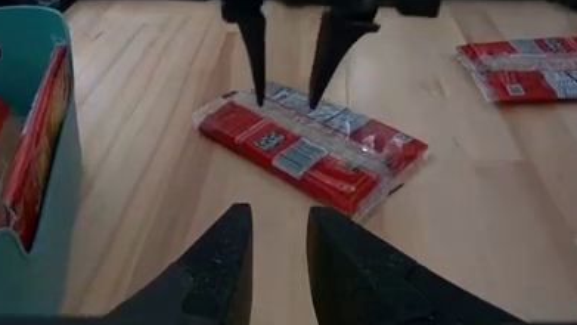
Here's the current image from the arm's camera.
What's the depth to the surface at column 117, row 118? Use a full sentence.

The surface at column 117, row 118 has a depth from the camera of 0.434m.

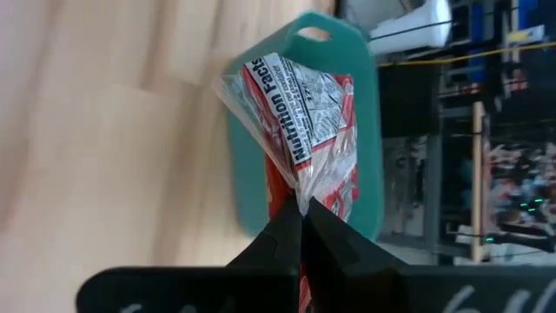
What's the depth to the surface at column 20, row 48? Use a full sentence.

The surface at column 20, row 48 has a depth from the camera of 0.209m.

